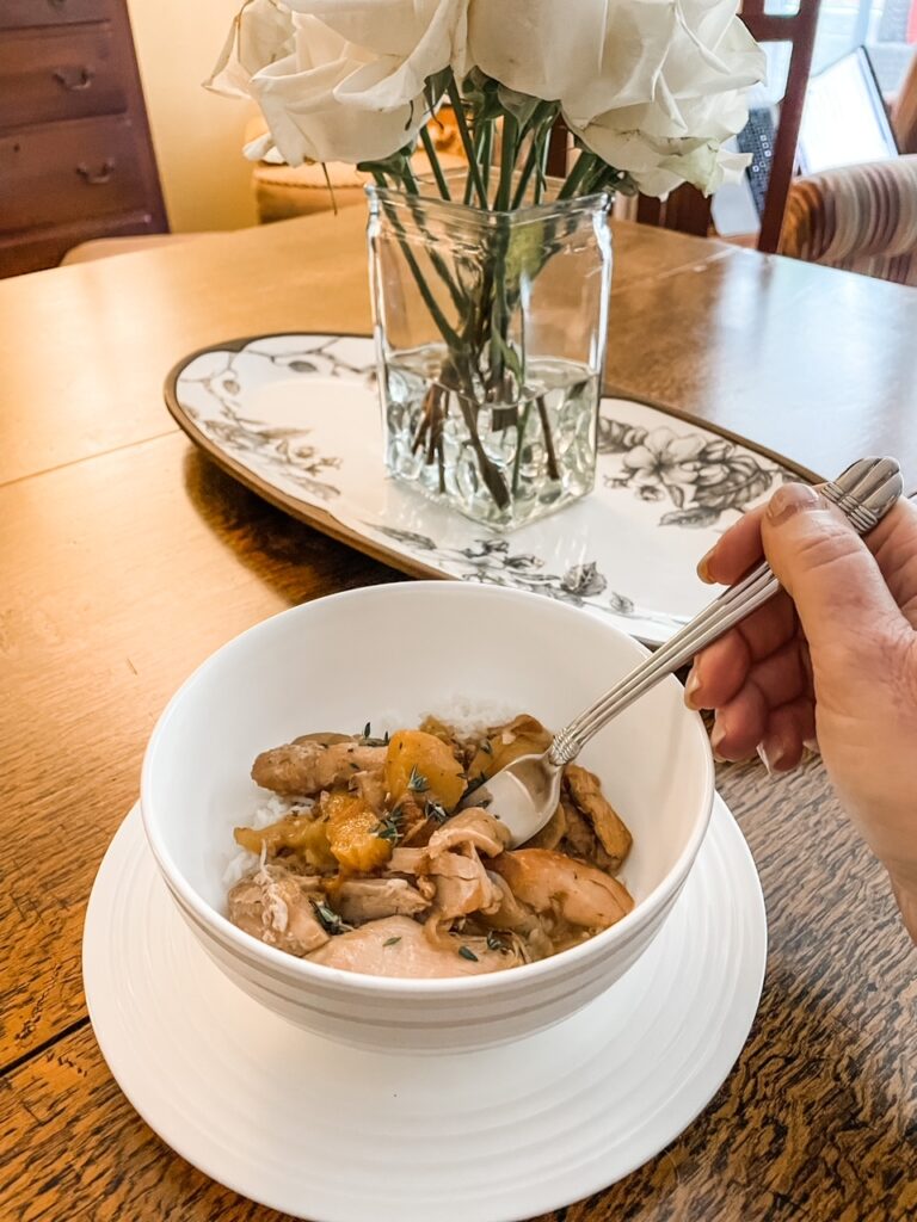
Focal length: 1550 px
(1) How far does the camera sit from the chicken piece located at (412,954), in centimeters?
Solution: 41.0 cm
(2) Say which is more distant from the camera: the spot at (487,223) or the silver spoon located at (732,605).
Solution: the spot at (487,223)
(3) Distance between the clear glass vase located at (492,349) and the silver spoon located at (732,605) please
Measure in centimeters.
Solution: 17.4 cm
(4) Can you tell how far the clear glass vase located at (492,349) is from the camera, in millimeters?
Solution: 596 mm
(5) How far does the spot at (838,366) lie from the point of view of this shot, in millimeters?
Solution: 793 mm
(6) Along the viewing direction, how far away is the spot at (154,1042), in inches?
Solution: 16.2 in
